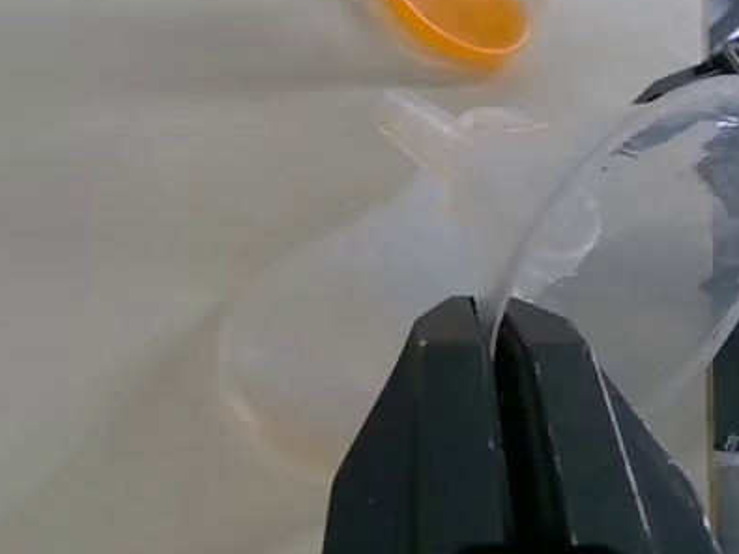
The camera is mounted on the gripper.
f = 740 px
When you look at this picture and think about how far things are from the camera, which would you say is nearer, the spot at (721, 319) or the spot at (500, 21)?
spot at (721, 319)

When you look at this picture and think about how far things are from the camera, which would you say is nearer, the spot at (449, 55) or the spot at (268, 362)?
spot at (268, 362)

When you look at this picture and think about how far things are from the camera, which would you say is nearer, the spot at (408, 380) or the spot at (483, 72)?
spot at (408, 380)

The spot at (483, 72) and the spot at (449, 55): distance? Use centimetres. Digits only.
2.0

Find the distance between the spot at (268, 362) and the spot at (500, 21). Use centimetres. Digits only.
25.6

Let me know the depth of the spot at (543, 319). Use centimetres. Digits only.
8.5

